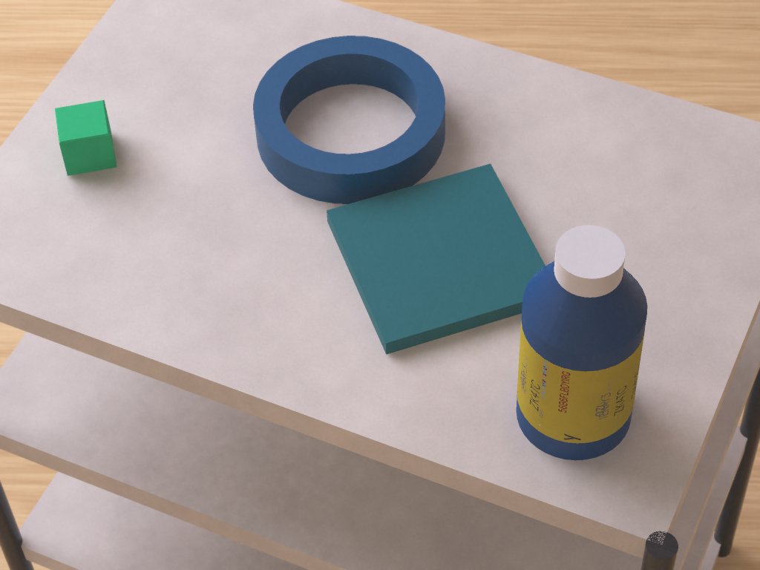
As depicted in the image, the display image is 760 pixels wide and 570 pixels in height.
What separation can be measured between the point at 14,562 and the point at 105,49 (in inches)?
14.02

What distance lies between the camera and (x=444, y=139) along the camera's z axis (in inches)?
37.46

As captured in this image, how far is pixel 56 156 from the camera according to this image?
0.957 meters

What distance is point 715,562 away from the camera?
4.215 ft

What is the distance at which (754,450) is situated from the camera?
3.874 feet

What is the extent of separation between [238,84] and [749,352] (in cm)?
34.4

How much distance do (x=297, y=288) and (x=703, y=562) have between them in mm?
512

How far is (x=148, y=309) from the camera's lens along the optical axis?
0.888 metres

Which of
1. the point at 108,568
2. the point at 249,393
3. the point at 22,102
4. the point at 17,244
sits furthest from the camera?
the point at 22,102

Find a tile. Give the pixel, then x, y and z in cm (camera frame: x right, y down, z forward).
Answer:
[436,257], at (2.9, -1.4, 89.2)

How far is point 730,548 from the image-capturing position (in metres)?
1.287

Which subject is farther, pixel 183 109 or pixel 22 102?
pixel 22 102

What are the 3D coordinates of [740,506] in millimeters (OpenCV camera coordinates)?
(258, 159, 1239)

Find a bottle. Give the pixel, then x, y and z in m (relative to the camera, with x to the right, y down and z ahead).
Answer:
[580, 347], at (0.088, 0.027, 0.756)

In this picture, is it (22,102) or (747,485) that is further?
(22,102)

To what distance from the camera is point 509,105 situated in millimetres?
970

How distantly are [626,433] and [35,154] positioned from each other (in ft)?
1.195

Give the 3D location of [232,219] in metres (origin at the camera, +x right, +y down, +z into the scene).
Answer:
(-0.079, -0.035, 0.924)

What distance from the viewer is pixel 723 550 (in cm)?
128.5
